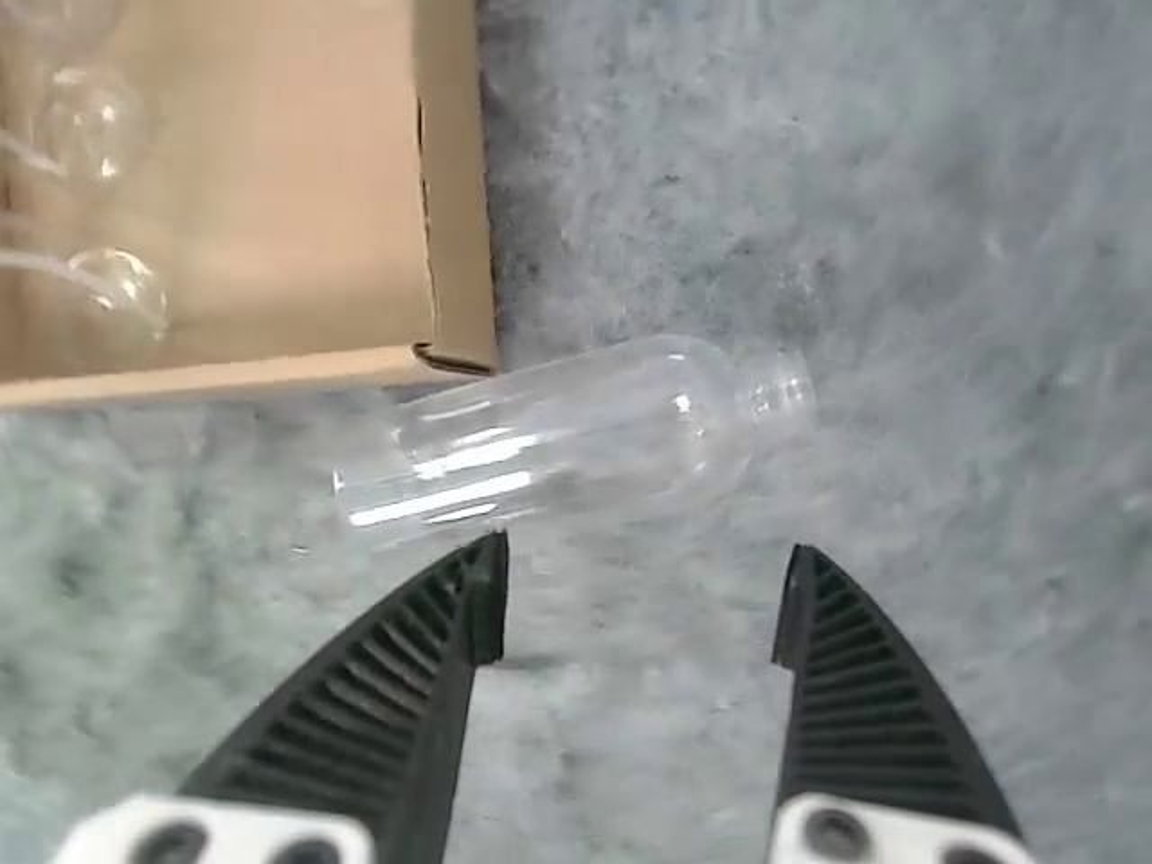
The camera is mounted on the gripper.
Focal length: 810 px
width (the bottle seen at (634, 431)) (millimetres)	45
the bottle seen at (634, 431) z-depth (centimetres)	22
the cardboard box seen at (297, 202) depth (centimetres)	24
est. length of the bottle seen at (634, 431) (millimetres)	136
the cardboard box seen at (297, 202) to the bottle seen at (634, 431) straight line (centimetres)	12
